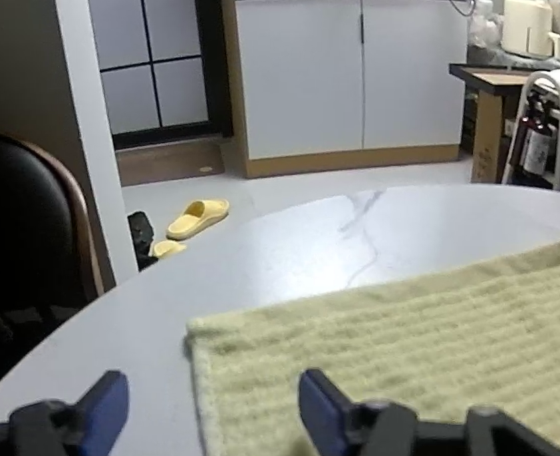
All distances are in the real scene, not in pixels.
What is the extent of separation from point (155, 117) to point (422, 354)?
2296 millimetres

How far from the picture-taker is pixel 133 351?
0.664ft

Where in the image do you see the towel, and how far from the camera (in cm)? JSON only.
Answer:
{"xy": [483, 361], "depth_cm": 18.9}

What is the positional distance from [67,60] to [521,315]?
22.10 inches

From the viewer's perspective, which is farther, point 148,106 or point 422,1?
point 148,106

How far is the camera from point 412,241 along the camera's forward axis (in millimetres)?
277

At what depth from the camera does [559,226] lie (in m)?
0.29

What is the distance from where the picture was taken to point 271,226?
0.29 m

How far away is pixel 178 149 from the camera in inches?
89.82

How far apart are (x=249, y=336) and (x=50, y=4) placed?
498 mm

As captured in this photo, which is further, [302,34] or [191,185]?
[191,185]

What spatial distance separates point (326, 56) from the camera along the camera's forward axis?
1789mm

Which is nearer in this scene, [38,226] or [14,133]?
[38,226]

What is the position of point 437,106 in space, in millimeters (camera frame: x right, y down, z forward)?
(674, -517, 1972)

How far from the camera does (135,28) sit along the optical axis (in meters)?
2.07

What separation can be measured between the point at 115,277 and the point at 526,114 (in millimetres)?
1069

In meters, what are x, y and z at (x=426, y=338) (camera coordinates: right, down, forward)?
(0.065, 0.047, 0.204)

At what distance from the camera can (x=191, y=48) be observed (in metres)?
2.18
